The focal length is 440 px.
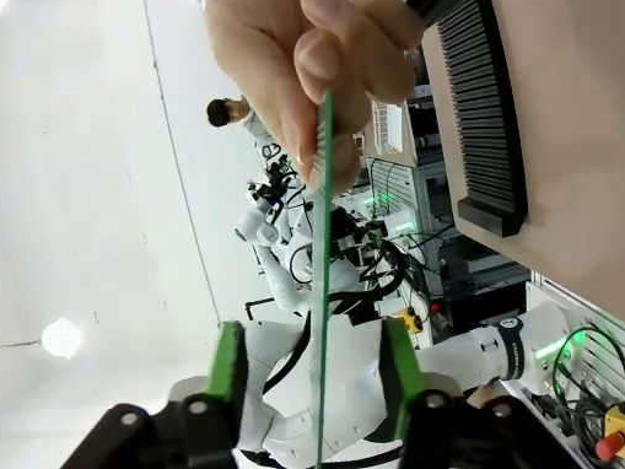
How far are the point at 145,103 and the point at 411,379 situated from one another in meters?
4.959

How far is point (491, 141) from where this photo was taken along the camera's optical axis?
2.092ft

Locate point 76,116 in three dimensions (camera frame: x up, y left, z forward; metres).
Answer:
(1.325, 2.653, 4.355)

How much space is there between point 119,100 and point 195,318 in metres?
2.761

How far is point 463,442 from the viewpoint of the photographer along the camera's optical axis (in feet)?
0.375

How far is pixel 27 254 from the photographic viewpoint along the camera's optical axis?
4599 mm

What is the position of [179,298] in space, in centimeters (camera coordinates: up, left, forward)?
(-79.0, 160.5, 515.6)

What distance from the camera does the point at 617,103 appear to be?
1.180 ft

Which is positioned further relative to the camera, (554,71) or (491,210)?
(491,210)

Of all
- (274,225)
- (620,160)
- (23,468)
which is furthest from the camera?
(23,468)

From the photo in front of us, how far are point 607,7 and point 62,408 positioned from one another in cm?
597.9

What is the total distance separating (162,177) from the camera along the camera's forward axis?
475.0 centimetres

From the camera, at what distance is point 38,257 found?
182.84 inches

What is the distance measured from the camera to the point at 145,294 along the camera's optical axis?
16.553 ft

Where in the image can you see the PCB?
(323, 287)

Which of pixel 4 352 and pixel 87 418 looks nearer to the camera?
pixel 87 418

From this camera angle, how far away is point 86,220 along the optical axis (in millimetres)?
4674

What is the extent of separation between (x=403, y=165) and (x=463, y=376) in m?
1.232
